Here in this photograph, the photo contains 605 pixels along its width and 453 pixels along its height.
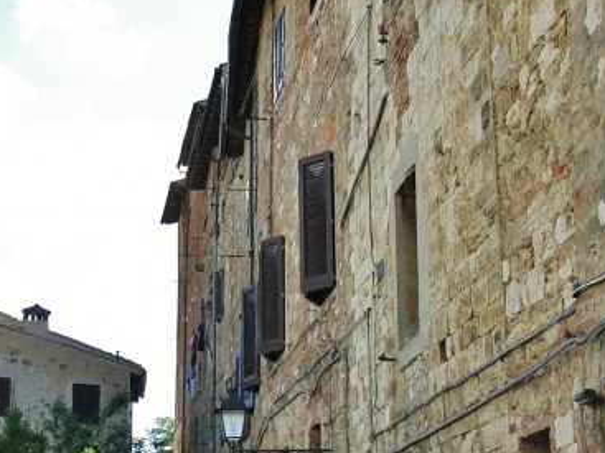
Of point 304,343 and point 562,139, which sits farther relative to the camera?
point 304,343

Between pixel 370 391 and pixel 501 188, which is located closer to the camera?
pixel 501 188

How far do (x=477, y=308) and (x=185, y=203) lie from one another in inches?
989

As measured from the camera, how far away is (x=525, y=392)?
736cm

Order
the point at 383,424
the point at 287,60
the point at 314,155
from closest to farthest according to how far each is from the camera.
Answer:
the point at 383,424, the point at 314,155, the point at 287,60

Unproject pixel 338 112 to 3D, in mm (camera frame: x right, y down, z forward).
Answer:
(372, -1185, 13201)

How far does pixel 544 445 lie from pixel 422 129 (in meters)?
3.30

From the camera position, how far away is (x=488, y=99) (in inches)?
327

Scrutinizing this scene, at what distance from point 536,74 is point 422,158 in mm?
2270

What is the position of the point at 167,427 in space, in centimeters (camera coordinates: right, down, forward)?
(-465, 692, 4220)

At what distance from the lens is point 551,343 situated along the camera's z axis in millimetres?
7021

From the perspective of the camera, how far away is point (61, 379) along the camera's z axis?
31.1m

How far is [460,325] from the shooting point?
863 cm

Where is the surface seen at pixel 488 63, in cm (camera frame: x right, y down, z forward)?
(122, -107, 835)

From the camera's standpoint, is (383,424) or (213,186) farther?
(213,186)

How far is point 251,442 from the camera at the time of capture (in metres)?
18.1

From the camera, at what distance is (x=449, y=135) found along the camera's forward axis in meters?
9.13

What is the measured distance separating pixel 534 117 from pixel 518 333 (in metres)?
1.29

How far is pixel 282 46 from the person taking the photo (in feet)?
54.6

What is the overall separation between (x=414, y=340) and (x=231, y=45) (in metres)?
10.3

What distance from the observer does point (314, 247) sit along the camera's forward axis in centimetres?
1308

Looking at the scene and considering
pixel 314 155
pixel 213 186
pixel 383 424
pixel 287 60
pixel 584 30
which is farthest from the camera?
pixel 213 186

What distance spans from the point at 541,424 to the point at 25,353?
25.5 metres
